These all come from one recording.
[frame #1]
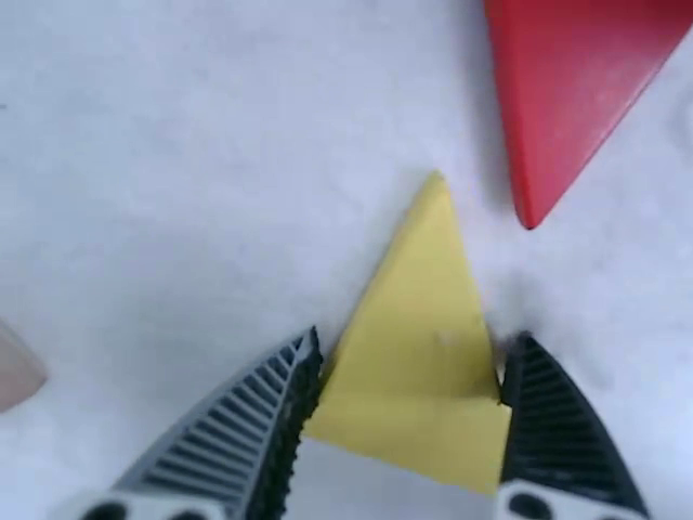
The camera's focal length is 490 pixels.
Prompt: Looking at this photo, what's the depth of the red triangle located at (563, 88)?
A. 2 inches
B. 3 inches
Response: B.

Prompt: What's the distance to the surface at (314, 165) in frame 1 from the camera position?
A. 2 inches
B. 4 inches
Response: B.

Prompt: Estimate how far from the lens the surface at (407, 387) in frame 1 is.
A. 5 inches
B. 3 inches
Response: A.

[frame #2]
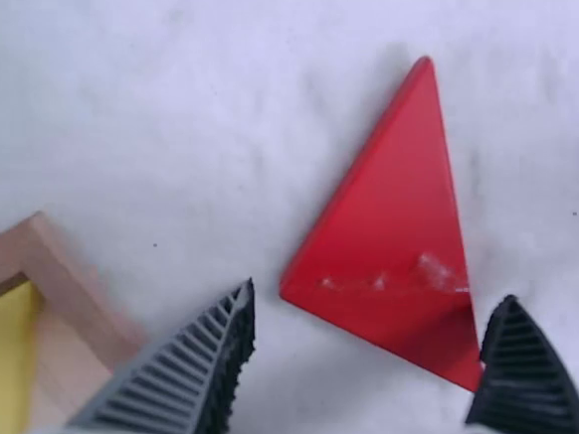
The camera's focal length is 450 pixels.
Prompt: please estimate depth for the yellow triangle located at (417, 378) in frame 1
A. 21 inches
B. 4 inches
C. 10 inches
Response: B.

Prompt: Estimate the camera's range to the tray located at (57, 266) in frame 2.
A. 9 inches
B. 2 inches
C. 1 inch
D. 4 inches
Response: D.

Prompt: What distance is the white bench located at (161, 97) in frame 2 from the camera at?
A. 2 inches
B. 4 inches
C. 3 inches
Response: B.

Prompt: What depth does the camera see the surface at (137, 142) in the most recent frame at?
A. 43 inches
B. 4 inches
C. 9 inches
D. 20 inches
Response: B.

